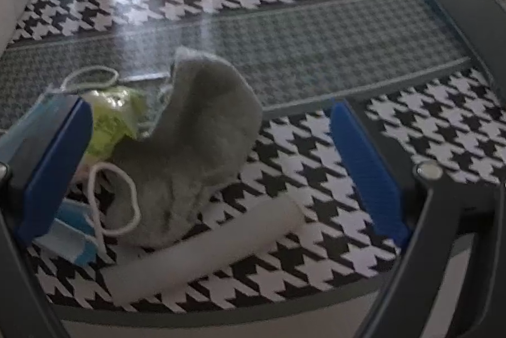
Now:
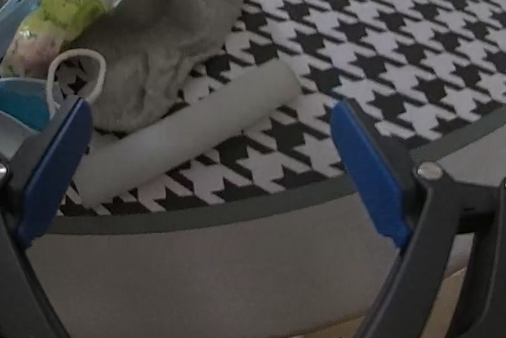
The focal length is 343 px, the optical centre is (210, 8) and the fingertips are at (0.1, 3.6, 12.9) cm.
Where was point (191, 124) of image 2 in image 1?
[210, 245]
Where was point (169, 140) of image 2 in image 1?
[191, 258]
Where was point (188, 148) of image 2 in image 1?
[207, 265]
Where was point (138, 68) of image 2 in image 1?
[164, 194]
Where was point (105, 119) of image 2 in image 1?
[135, 237]
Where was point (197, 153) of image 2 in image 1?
[215, 269]
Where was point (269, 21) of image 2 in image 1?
[279, 153]
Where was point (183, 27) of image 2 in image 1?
[205, 159]
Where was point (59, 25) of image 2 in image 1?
[93, 152]
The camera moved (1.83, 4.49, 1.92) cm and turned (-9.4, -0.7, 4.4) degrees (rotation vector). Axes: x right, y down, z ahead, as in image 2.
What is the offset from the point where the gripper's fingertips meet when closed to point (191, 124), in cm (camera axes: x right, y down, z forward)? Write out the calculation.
Match in image 1: (210, 245)
Lens distortion: too large to triangulate
Estimated depth ~ 13.7 cm
Right of the camera ~ -0.8 cm
Down from the camera ~ 4.8 cm
Offset = (right, down, depth) - fingertips = (-0.8, 4.8, 13.7) - (0.1, 3.6, 12.9) = (-0.9, 1.2, 0.8) cm
Is that point where the fingertips would close? maybe
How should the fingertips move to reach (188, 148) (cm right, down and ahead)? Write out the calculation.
Match in image 1: (207, 265)
Lens distortion: too large to triangulate
Estimated depth ~ 13.1 cm
Right of the camera ~ -0.9 cm
Down from the camera ~ 5.7 cm
Offset = (right, down, depth) - fingertips = (-0.9, 5.7, 13.1) - (0.1, 3.6, 12.9) = (-1.0, 2.1, 0.2) cm
Is that point where the fingertips would close? no
